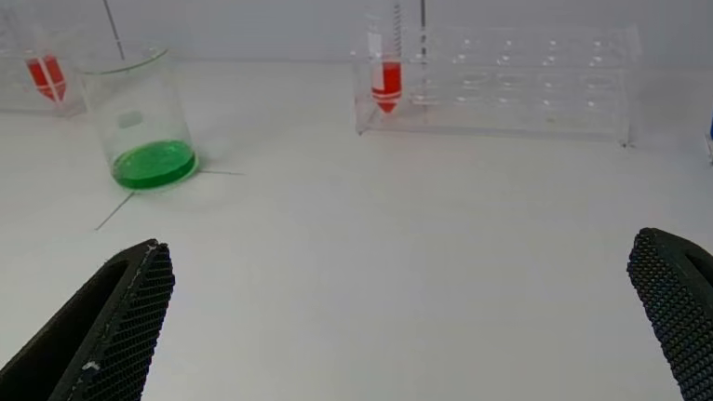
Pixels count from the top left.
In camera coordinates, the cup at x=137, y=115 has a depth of 0.47 metres.
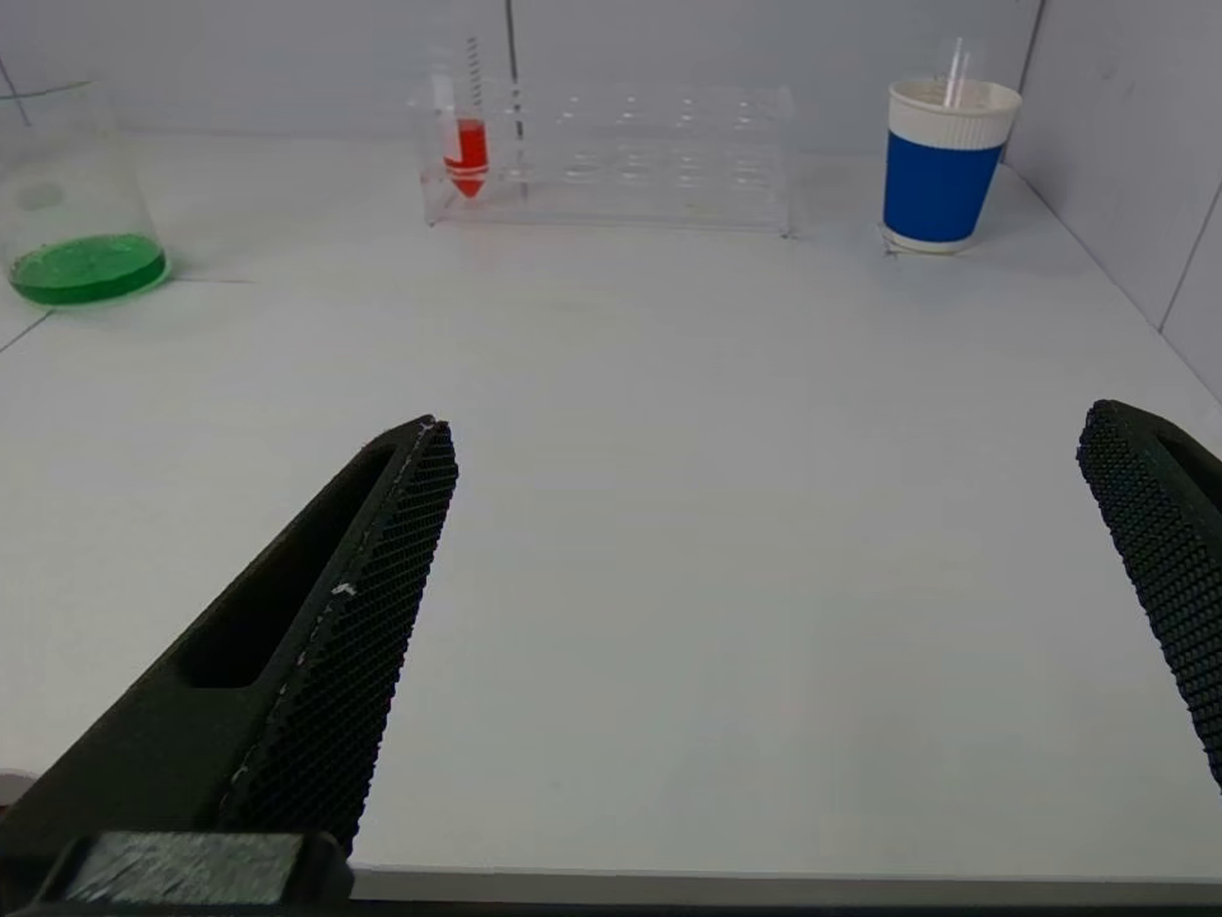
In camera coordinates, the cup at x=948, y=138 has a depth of 0.47 metres.
